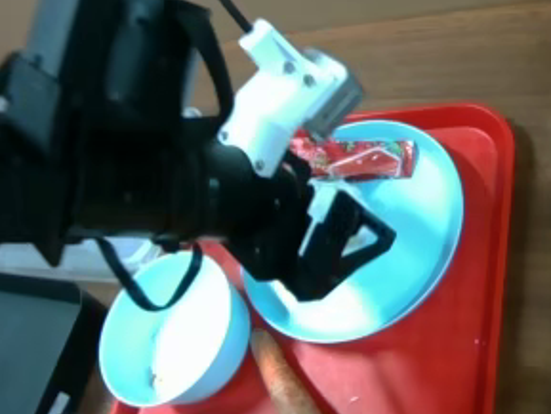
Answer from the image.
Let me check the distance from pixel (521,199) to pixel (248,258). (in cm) 19.9 centimeters.
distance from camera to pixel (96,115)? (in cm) 28.4 centimeters.
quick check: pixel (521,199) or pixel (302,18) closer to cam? Pixel (521,199).
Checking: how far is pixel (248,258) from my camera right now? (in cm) 36.6 centimeters.
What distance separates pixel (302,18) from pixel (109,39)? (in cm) 36.9 centimeters.
